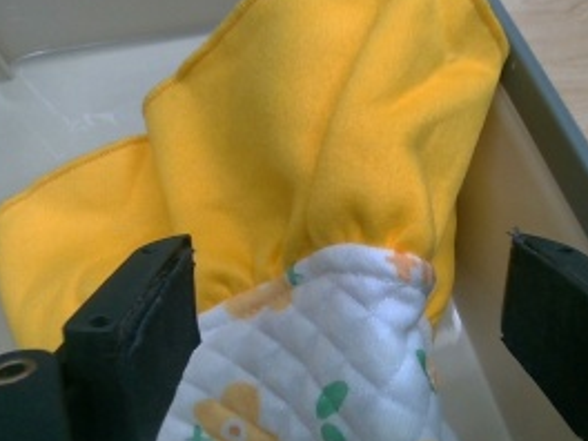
depth from camera for point (141, 23)
Measure in cm. Digits only.
=> 23.9
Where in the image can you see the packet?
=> Not in this picture.
How far is the quilted flower-print cloth at pixel (319, 406) from me, looking through this camera (cm)? Digits only.
=> 10.7
